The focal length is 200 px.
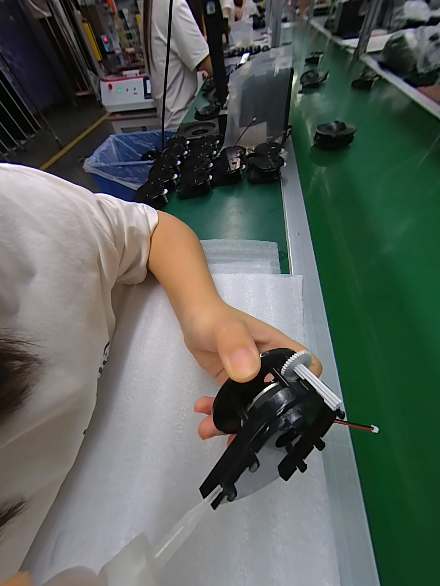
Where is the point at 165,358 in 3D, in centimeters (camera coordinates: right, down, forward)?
(-6.7, 8.2, 24.8)

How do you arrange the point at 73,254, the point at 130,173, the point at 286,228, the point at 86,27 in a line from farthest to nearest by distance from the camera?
the point at 86,27 > the point at 130,173 > the point at 286,228 > the point at 73,254

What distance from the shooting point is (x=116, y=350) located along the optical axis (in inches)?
10.23

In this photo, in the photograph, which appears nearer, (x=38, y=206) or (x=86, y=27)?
(x=38, y=206)

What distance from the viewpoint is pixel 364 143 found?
87.5 centimetres

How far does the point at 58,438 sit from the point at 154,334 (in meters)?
0.13

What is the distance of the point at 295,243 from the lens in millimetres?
349

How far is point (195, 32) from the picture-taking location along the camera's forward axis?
3.078 ft

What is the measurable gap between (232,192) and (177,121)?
108.9 centimetres

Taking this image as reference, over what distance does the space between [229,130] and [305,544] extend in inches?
28.62

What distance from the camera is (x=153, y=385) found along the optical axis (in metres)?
0.23

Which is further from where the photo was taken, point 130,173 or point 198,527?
point 130,173

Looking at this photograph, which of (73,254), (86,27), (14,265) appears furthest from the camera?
(86,27)

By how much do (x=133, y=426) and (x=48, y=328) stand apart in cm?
12.9

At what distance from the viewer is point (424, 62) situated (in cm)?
80.3

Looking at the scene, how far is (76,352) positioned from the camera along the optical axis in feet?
0.60

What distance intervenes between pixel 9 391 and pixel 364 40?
185.0cm

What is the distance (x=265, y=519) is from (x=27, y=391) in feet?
0.73

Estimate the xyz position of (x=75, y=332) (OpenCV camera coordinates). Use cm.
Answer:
(-13.3, 3.6, 18.4)

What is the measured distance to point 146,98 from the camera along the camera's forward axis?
1466 millimetres

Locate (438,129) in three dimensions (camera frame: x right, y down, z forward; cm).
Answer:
(70.1, -52.5, 63.8)

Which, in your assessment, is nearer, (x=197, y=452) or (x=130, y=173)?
(x=197, y=452)

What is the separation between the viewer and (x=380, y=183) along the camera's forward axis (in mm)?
838
